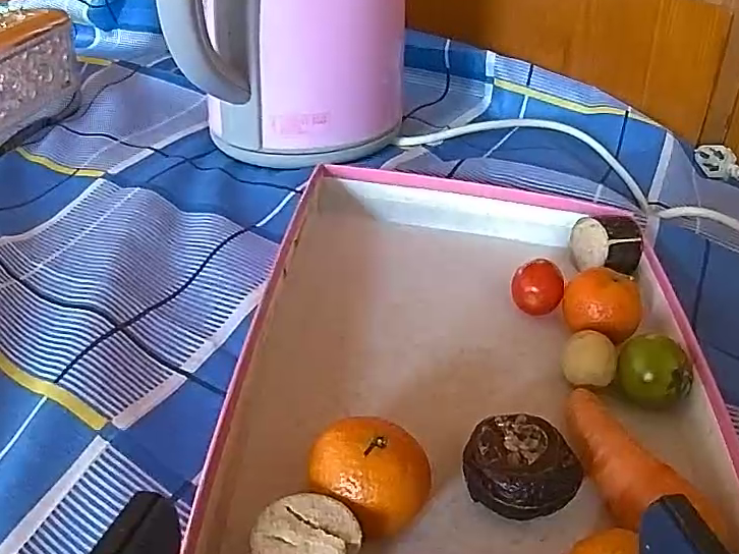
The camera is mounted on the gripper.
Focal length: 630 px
If the image is covered over from the top downward, is the red tomato at (534, 285) hidden before the carrot?

yes

In a top-bottom mirrored copy of this photo, which side shows the carrot, left or right?

right

If I tell someone to run a cable straight from the camera to one object, which needs more cable, the dark round fruit at (523, 468) or the red tomato at (534, 285)?

the red tomato

A hand reaching in from which edge of the photo is less likely to knock the red tomato at (534, 285), right or left?

left

